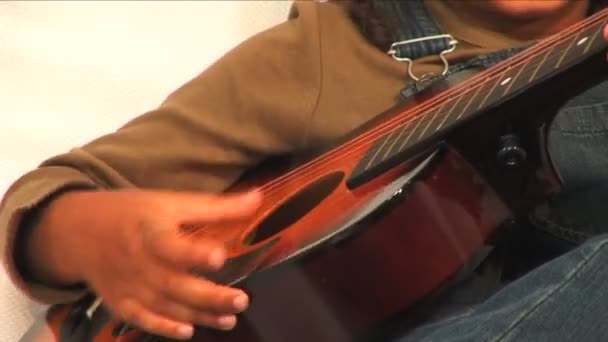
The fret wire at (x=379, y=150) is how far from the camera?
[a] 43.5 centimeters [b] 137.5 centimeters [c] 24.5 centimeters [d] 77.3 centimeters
d
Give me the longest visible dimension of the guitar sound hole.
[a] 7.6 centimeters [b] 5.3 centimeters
a
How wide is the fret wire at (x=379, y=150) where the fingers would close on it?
0.2 centimeters
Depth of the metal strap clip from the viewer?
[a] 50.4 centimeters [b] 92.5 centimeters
b
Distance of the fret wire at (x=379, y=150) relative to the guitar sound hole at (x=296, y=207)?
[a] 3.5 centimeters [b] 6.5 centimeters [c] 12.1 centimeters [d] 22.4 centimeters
b
